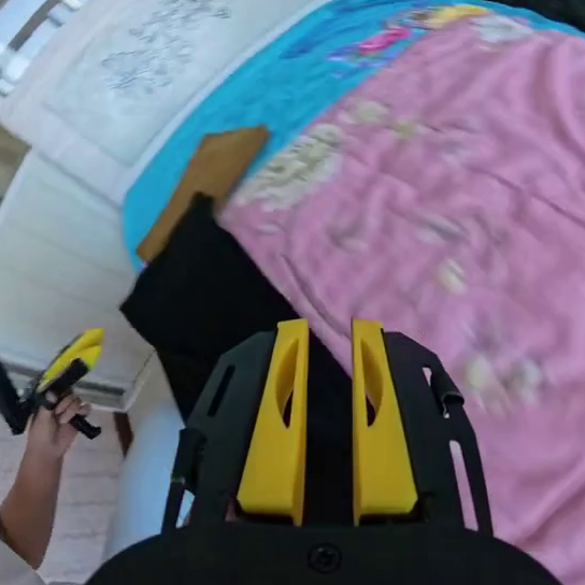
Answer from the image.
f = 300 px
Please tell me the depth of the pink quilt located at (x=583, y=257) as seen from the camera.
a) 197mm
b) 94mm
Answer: a) 197mm
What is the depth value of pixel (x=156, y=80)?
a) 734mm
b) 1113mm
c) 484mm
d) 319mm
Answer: a) 734mm
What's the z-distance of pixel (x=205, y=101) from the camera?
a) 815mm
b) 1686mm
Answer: a) 815mm
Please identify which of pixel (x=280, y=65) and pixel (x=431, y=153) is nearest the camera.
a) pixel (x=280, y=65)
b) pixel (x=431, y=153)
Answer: b) pixel (x=431, y=153)
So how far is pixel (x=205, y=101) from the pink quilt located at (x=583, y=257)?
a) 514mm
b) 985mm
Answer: b) 985mm
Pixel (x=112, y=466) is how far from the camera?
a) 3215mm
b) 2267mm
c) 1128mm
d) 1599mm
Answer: c) 1128mm
